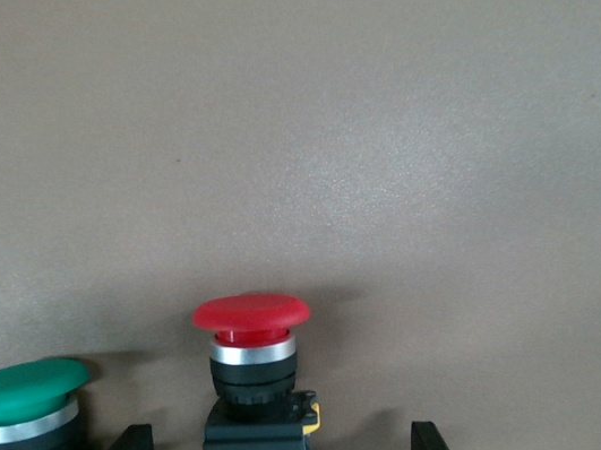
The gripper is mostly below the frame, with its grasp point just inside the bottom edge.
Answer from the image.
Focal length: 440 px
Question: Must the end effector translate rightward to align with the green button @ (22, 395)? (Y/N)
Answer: N

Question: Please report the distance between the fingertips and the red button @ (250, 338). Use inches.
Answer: 1.7in

